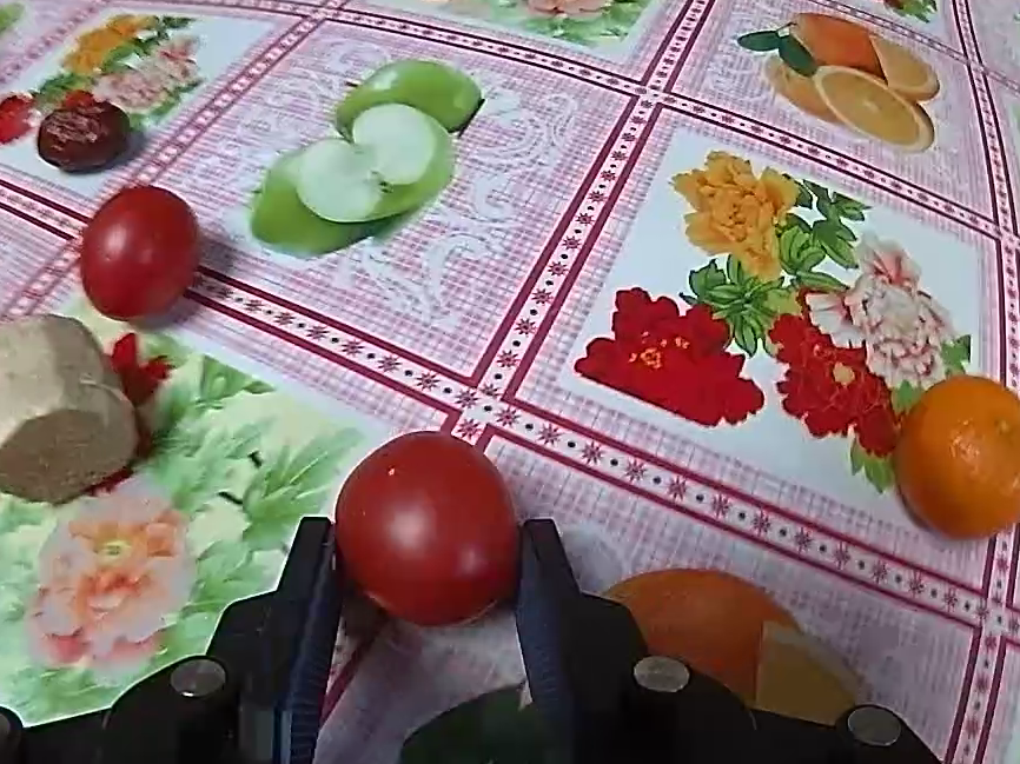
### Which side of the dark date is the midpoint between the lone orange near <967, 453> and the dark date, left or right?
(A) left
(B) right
B

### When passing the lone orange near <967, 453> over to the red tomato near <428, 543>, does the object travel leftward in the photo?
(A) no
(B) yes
B

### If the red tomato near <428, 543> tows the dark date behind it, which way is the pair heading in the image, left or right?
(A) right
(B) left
A

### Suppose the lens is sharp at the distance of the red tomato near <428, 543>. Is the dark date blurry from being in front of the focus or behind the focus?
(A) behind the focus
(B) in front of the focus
A

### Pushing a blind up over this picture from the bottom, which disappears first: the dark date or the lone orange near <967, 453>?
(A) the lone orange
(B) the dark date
A

